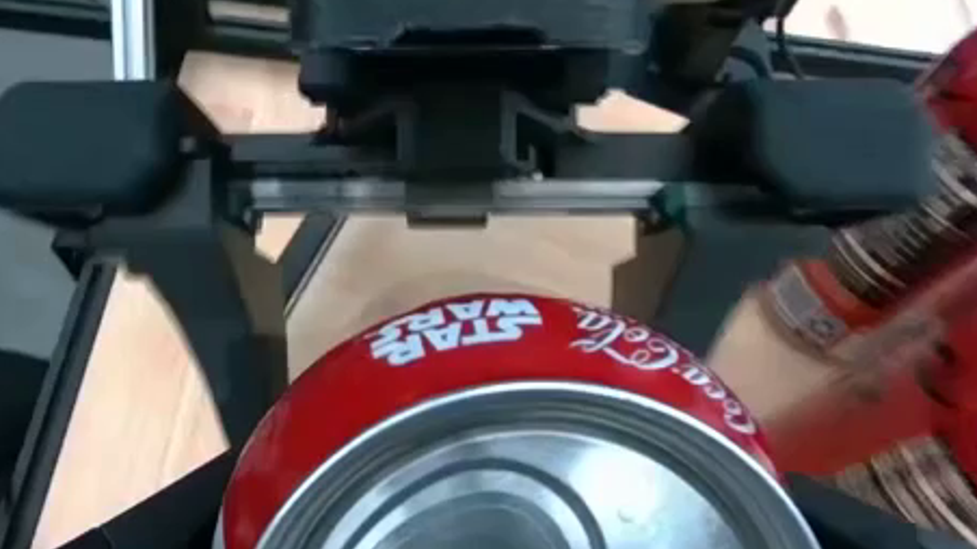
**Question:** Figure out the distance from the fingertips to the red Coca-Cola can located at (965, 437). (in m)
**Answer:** Approximately 0.11 m.

